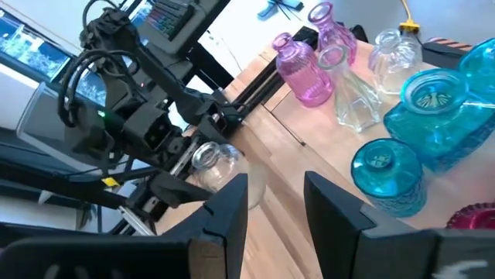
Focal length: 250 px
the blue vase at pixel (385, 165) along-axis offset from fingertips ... 112 mm
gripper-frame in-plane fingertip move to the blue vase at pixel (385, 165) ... right by 111 mm, down by 47 mm
